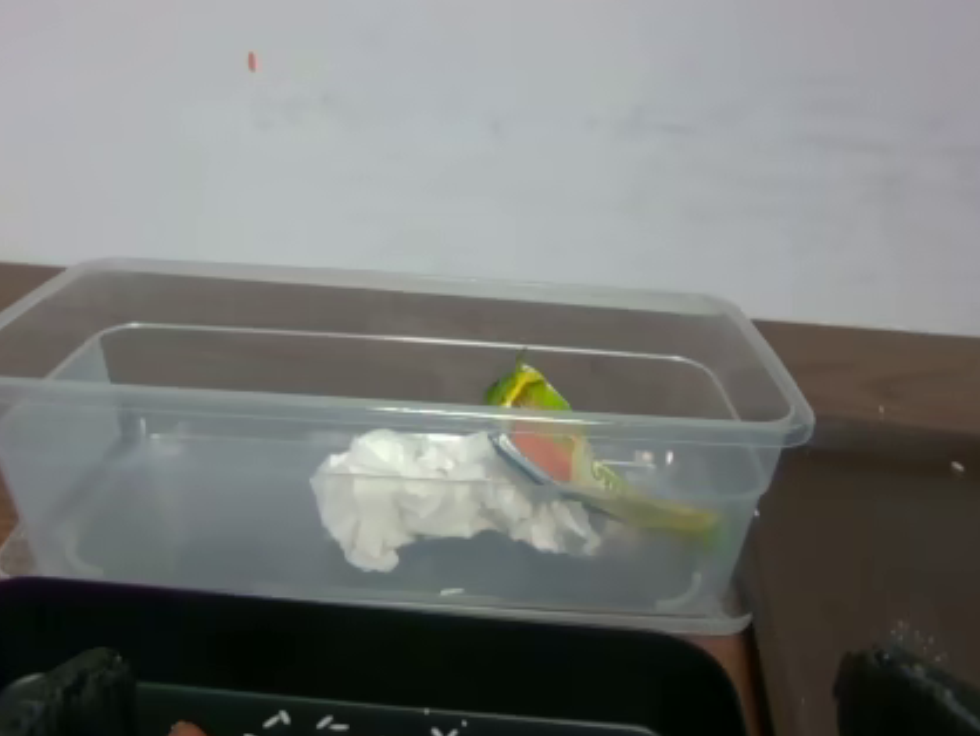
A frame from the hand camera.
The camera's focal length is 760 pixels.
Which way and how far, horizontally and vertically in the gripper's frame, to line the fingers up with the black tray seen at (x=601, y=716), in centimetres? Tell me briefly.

Go 4.4 cm to the right and 15.0 cm down.

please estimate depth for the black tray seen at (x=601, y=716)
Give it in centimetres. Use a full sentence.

The black tray seen at (x=601, y=716) has a depth from the camera of 28.0 cm.

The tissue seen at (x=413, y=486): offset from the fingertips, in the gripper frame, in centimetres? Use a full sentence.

You'd move 2.7 cm to the left, 8.3 cm down and 18.4 cm forward.

